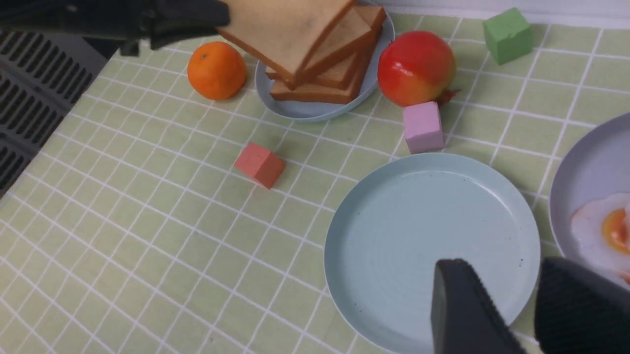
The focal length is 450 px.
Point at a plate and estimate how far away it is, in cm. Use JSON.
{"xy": [434, 208], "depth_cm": 42.1}
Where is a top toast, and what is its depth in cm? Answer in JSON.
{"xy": [278, 28], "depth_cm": 43.9}
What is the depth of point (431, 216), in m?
0.42
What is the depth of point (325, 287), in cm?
42.9
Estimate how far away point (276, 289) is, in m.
0.45
